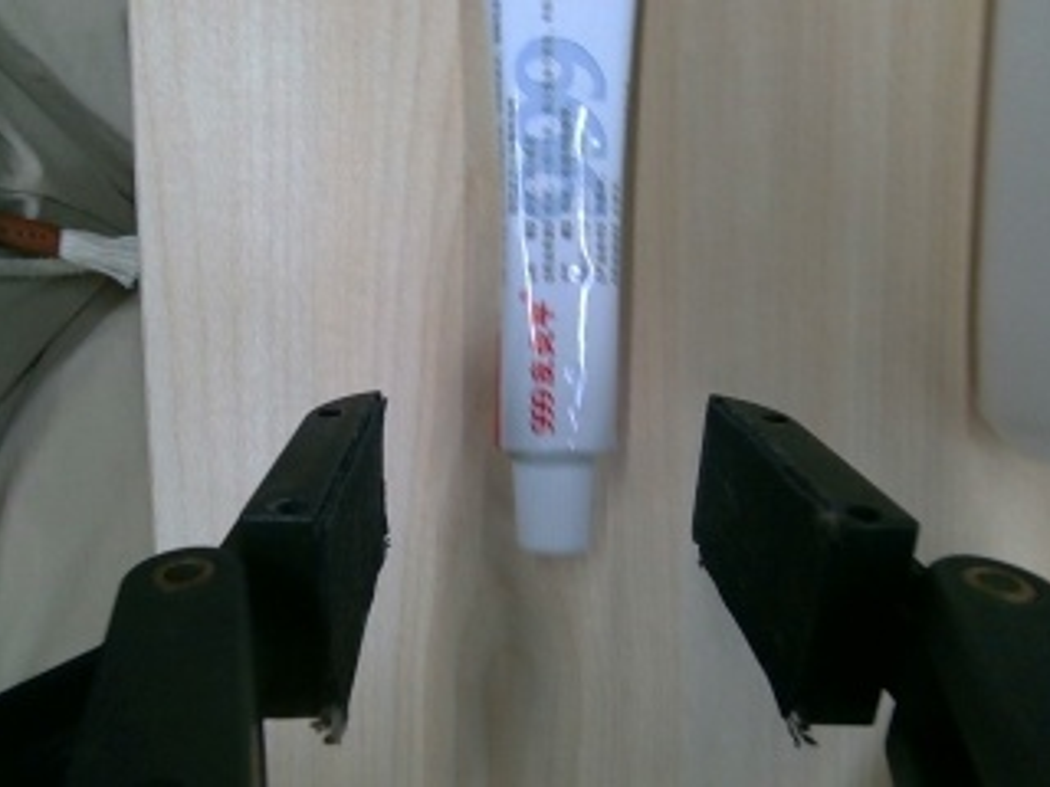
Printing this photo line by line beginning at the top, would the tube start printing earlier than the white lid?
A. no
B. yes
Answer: B
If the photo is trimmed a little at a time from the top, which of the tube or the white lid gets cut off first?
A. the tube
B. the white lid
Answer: A
